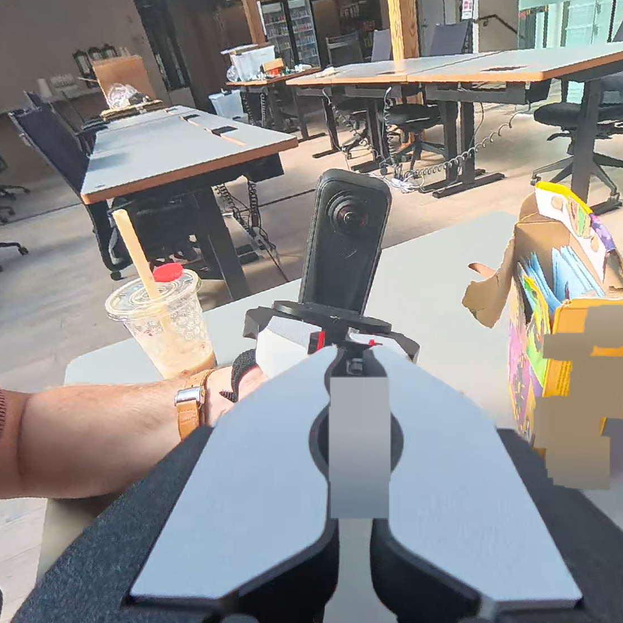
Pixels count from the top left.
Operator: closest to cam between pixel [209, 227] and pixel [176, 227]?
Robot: pixel [209, 227]
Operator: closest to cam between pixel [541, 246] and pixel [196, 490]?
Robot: pixel [196, 490]
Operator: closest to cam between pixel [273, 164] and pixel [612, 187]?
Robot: pixel [273, 164]
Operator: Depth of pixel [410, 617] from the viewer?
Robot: 0.06 m
